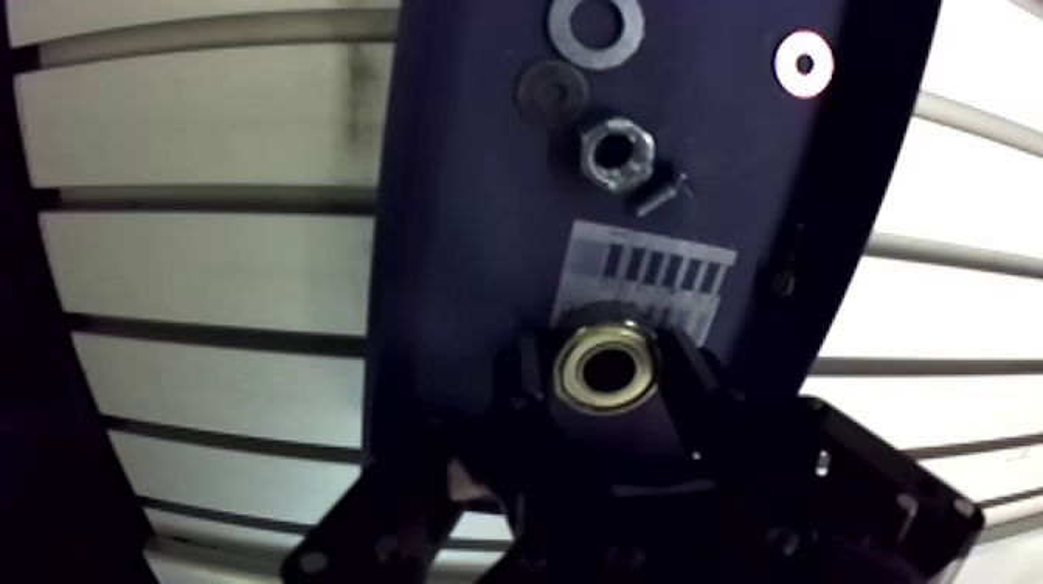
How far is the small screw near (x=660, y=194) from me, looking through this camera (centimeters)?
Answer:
15.1 centimeters
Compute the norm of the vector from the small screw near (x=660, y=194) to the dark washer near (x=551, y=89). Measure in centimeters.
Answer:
3.9 centimeters
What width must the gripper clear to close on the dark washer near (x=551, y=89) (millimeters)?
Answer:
18 millimeters
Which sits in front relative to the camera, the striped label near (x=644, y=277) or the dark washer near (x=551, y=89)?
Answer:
the dark washer
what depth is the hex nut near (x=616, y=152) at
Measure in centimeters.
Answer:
14.5 centimeters
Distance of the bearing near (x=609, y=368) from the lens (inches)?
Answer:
7.0 inches
